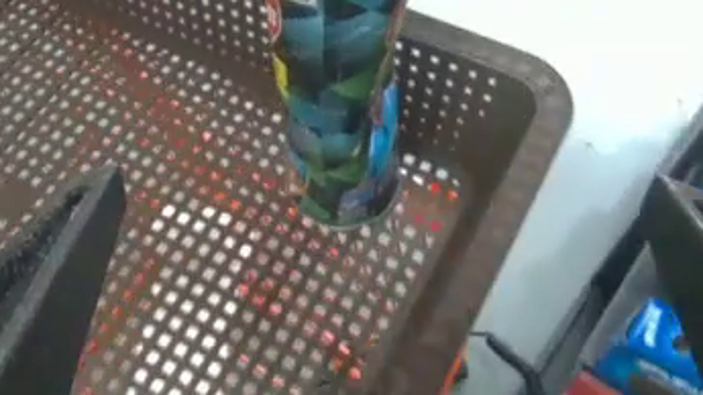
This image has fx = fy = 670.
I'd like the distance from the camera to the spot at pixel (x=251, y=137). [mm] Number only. 425
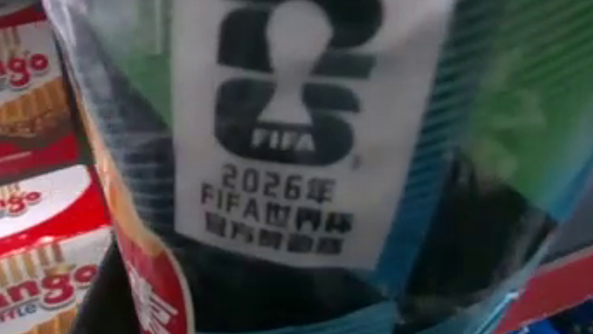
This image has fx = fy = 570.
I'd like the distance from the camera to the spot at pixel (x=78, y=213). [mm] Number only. 257
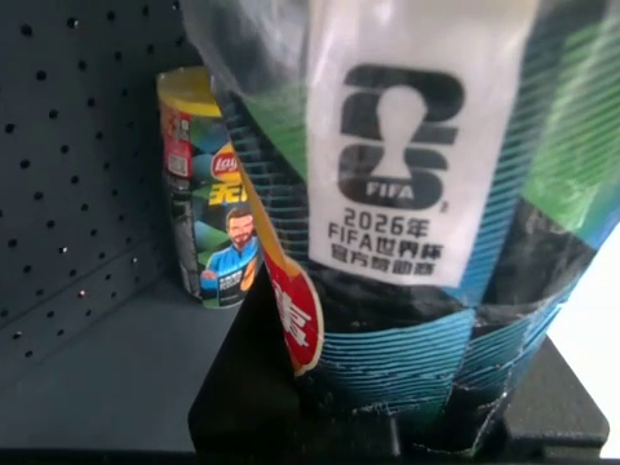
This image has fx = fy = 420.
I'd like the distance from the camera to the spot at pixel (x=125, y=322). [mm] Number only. 383
